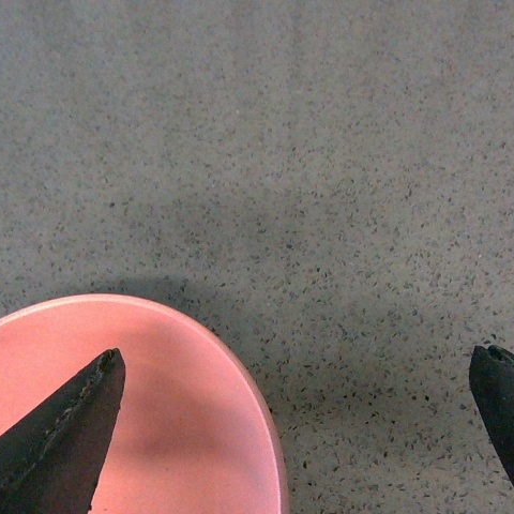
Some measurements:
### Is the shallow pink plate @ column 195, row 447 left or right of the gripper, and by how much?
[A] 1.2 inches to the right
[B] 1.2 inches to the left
B

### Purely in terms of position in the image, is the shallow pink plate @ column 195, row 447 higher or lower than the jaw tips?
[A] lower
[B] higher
A

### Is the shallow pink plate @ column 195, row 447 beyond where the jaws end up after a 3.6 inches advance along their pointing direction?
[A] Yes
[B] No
B

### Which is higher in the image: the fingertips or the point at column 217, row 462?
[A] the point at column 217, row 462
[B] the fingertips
B

